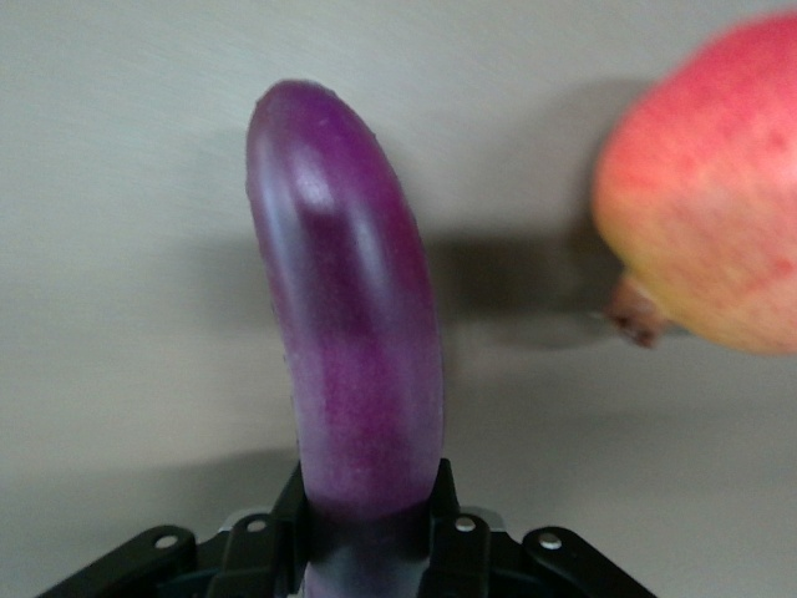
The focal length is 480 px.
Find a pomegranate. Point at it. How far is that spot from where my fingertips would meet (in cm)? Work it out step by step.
Where the fingertips would meet: at (372, 486), depth ≈ 16.4 cm
Pomegranate: at (695, 196), depth ≈ 9.3 cm
Forward = object depth - fingertip depth = 9.3 - 16.4 = -7.1 cm
Right of the fingertips ≈ 6.7 cm
Down from the fingertips ≈ -8.3 cm
Total distance = sqrt(forward^2 + right^2 + down^2) = sqrt((-7.1)^2 + 6.7^2 + (-8.3)^2) = 12.8 cm
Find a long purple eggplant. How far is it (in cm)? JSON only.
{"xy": [341, 249], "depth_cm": 9.9}
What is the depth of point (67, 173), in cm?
13.9
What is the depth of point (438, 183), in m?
0.148
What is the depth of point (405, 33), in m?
0.139
